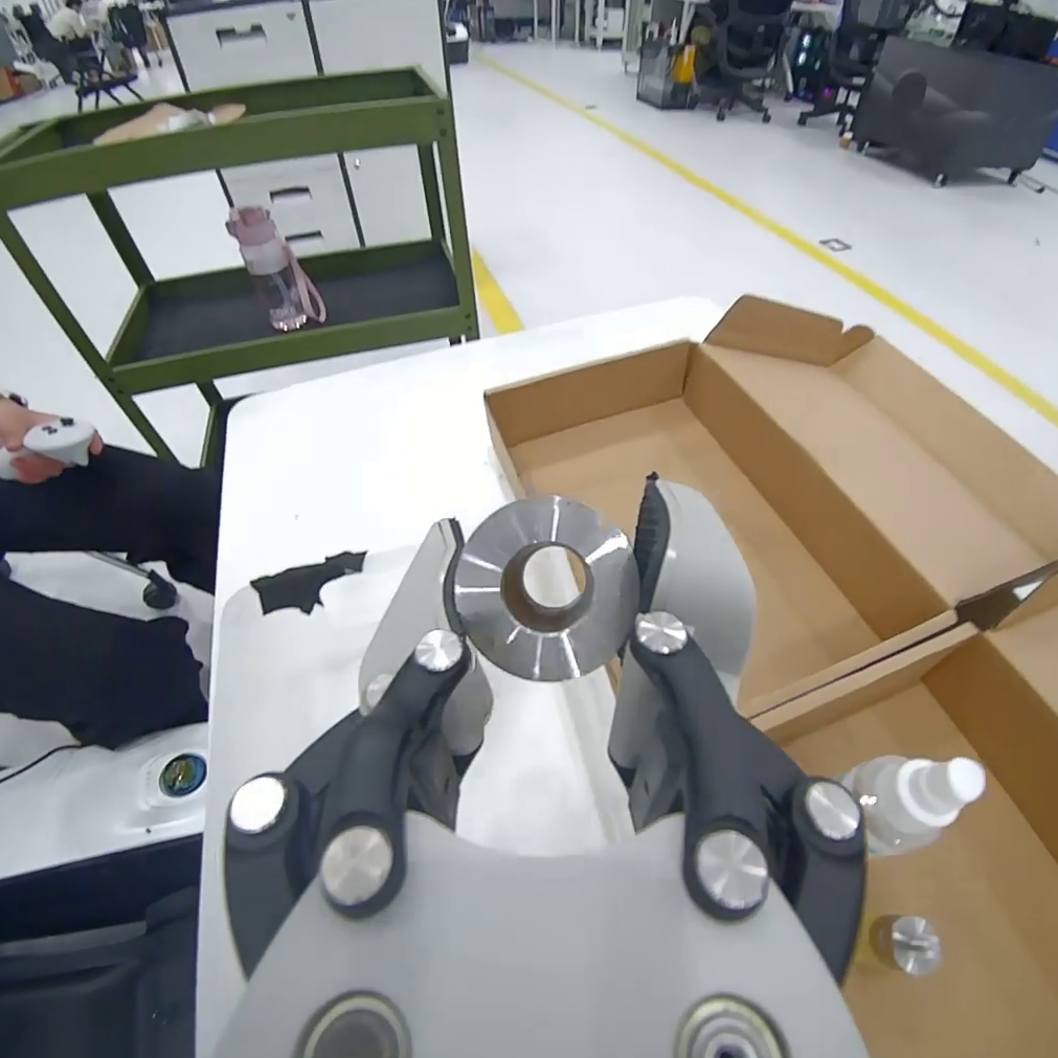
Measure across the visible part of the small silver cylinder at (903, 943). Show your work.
Real span ≈ 2.4 cm
Endpoints: (903, 915), (903, 972)
Span in pixels = 972 - 915 = 57 px
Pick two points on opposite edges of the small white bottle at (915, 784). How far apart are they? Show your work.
Real span ≈ 3.5 cm
Endpoints: (903, 756), (938, 838)
Span in pixels = √((938 - 903)² + (838 - 756)²) = 89 px
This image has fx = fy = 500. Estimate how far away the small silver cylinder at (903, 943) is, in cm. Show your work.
Depth = focal length × real span / span in pixels = 500 × 2.4 / 57 = 21.1 cm
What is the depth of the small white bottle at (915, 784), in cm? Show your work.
Depth = focal length × real span / span in pixels = 500 × 3.5 / 89 = 19.7 cm
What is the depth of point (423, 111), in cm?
68.6
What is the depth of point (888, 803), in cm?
19.5
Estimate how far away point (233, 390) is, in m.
1.252
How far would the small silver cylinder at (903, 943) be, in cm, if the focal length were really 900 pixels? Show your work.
Depth = focal length × real span / span in pixels = 900 × 2.4 / 57 = 37.9 cm
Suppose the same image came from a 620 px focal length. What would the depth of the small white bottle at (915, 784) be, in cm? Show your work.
Depth = focal length × real span / span in pixels = 620 × 3.5 / 89 = 24.4 cm
